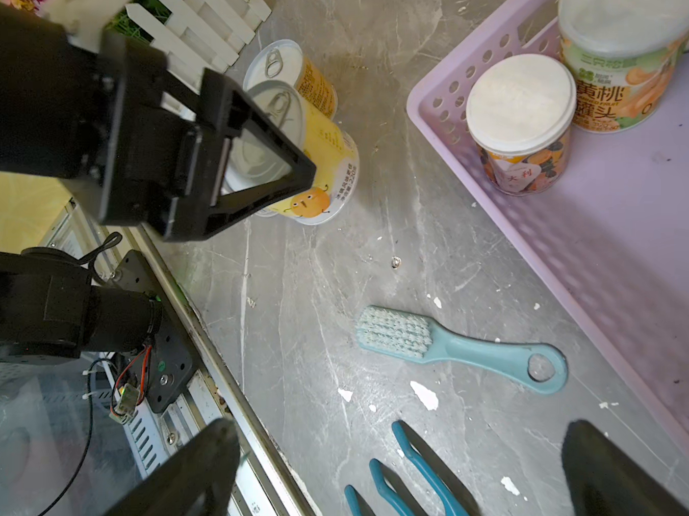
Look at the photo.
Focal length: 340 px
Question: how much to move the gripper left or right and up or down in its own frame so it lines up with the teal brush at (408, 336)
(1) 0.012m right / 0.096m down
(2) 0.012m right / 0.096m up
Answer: (1) 0.012m right / 0.096m down

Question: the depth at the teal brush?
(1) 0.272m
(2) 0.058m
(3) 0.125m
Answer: (1) 0.272m

